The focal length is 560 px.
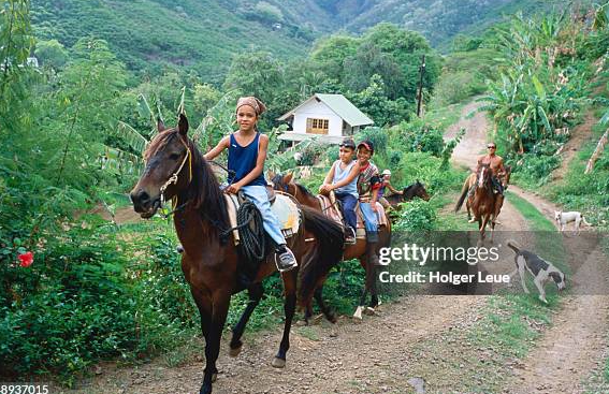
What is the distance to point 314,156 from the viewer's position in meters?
29.2

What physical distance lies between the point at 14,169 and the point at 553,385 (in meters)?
6.17

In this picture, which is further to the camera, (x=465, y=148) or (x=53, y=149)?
(x=465, y=148)

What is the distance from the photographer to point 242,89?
1707 inches

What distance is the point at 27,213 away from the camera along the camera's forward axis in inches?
214

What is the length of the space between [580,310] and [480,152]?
2115cm

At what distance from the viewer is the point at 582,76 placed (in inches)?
999

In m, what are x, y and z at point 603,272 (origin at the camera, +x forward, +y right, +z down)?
(11.62, 6.19, 1.56)

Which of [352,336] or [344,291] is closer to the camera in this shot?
[352,336]

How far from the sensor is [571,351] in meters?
7.55

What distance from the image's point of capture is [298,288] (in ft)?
23.4

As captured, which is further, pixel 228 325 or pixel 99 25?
pixel 99 25

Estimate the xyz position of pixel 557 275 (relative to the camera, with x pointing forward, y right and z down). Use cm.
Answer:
(1005, 454, 140)

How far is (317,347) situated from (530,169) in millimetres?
17757

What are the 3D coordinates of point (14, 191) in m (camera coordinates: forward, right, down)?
(5.27, -2.72, -0.05)

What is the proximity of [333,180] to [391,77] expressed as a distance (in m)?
44.7

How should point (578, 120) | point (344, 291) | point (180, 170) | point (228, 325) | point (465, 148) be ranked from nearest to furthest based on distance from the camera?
point (180, 170) < point (228, 325) < point (344, 291) < point (578, 120) < point (465, 148)

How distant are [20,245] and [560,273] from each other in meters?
8.82

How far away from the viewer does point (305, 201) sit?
7716 mm

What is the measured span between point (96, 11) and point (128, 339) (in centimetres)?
7529

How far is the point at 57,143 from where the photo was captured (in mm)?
5910

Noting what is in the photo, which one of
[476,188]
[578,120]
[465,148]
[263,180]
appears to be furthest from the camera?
[465,148]

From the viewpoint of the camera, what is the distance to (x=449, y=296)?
9.30 metres
